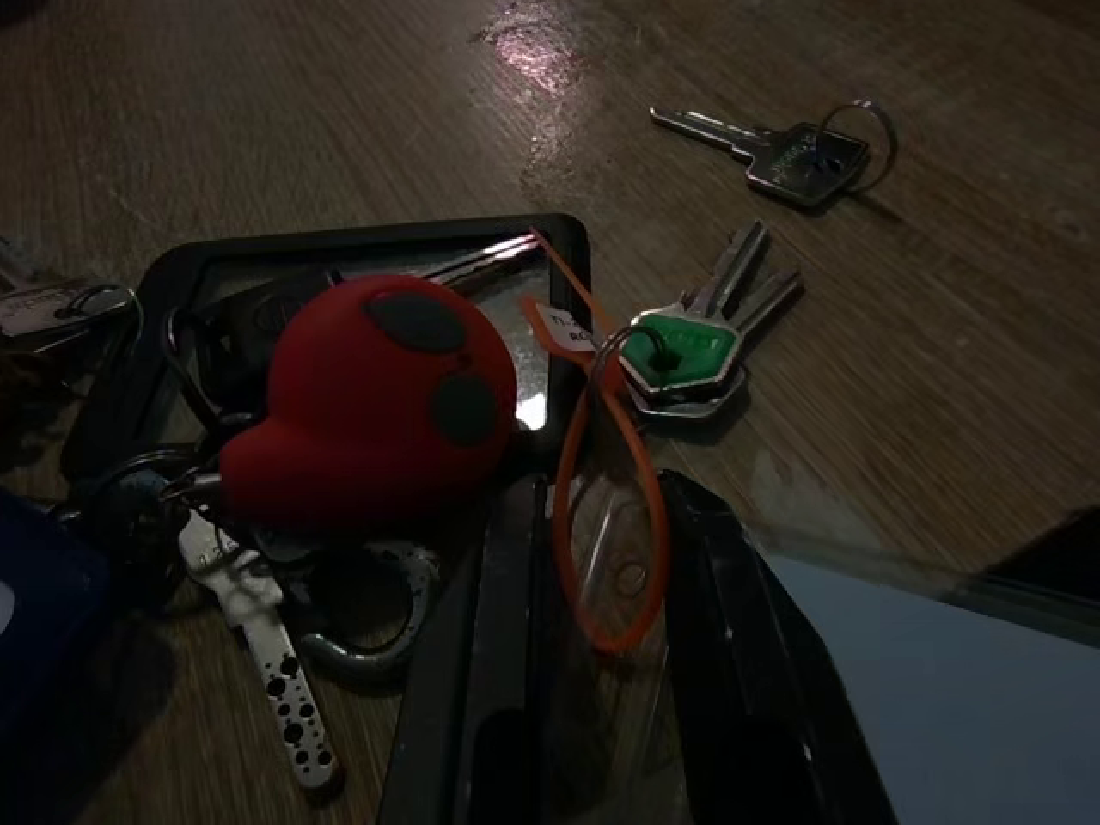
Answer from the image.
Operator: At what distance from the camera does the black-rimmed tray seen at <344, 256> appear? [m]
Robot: 0.165 meters
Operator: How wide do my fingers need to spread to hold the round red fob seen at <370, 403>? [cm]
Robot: 3.9 centimeters
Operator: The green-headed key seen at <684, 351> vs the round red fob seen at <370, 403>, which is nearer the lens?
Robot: The round red fob
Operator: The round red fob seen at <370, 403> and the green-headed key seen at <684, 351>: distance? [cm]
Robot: 6.1 centimeters
